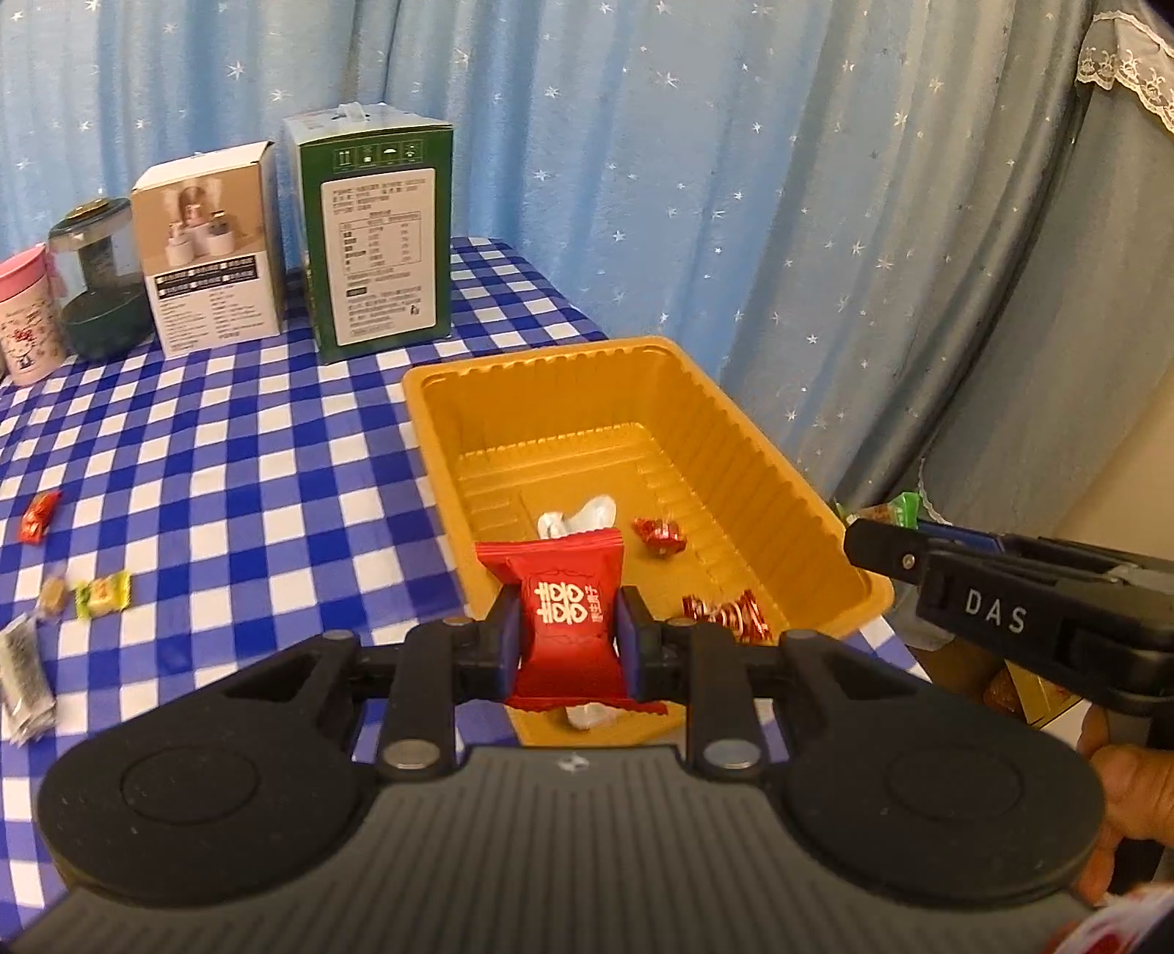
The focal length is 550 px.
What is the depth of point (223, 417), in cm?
38.2
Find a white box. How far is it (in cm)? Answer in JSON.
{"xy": [213, 257], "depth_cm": 40.1}
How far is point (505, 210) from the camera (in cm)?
74.1
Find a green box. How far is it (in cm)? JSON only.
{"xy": [378, 235], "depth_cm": 39.8}
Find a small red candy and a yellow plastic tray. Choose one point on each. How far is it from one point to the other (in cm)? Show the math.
Small red candy: pixel (660, 533), depth ~ 33.2 cm
Yellow plastic tray: pixel (557, 382), depth ~ 39.4 cm
Difference across the image ~ 12.1 cm
Depth difference = 39.4 - 33.2 = 6.2 cm
Total distance = sqrt(difference across the image**2 + depth difference**2) = sqrt(12.1**2 + 6.2**2) = 13.6 cm
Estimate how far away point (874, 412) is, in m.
1.03
